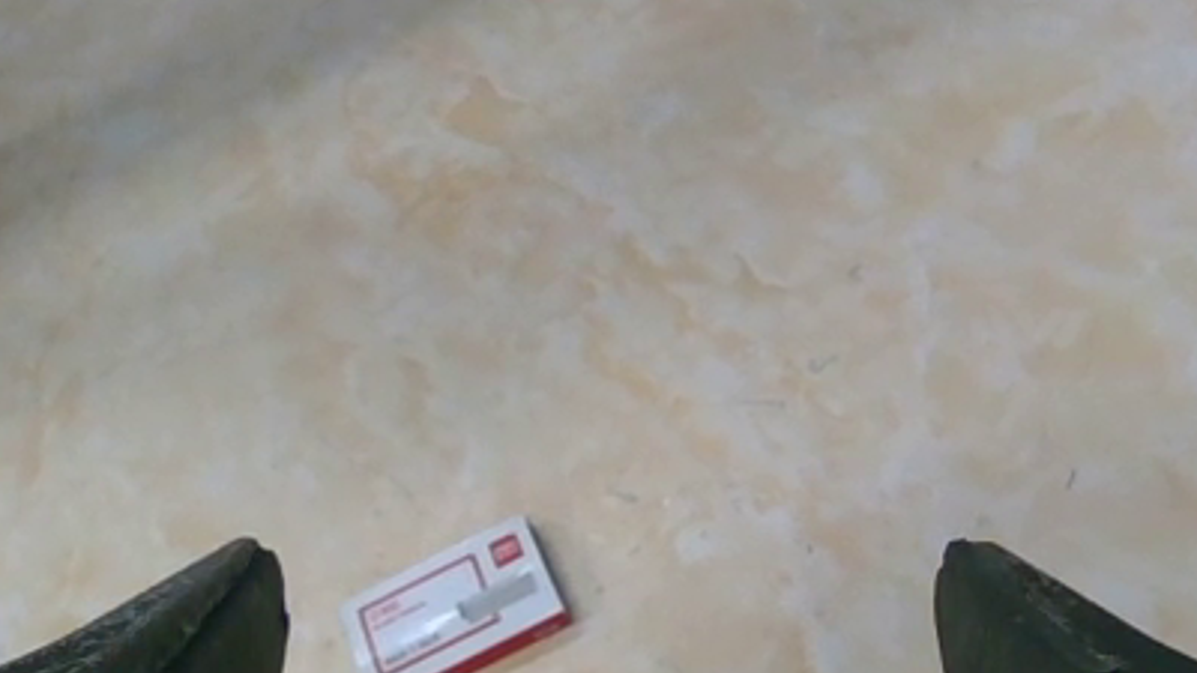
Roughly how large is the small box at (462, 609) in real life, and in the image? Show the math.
Actual size: about 6.7 cm
Opposite edges: (358, 662), (545, 568)
Size in the image = sqrt((545 - 358)^2 + (662 - 568)^2) = 209 px
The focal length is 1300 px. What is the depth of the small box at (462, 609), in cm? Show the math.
Distance = focal length * actual size / size in the image = 1300 * 6.7 / 209 = 41.7 cm
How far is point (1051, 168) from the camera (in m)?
0.47
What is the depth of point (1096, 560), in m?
0.39
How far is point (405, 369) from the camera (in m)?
0.48
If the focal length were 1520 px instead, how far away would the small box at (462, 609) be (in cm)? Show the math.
Distance = focal length * actual size / size in the image = 1520 * 6.7 / 209 = 48.7 cm
